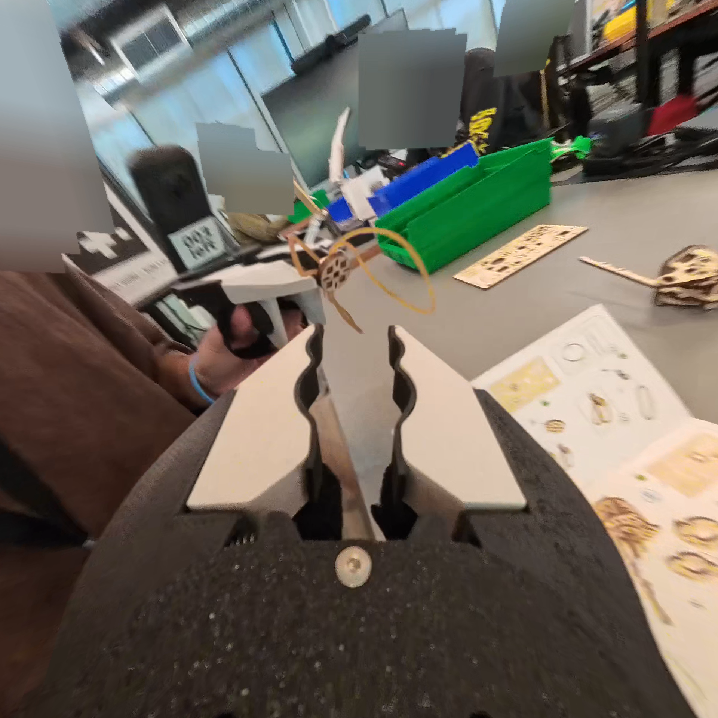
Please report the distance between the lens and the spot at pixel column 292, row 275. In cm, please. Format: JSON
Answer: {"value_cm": 15.7}
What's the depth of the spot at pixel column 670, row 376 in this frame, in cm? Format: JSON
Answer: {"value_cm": 21.3}
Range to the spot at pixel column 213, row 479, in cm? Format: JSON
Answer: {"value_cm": 6.8}
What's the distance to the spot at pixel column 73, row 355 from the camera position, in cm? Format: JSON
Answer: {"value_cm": 24.2}
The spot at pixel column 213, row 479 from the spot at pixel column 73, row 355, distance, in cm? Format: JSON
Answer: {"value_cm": 26.4}
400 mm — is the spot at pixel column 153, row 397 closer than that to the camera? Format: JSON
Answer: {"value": true}
